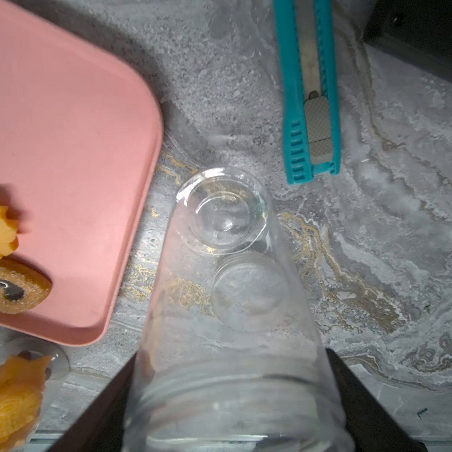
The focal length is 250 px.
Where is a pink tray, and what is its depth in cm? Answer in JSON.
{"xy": [19, 113], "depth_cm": 15.6}
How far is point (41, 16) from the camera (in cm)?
13.8
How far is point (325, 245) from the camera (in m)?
0.194
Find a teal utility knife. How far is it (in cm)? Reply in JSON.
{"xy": [305, 40], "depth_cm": 13.6}
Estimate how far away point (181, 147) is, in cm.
16.6
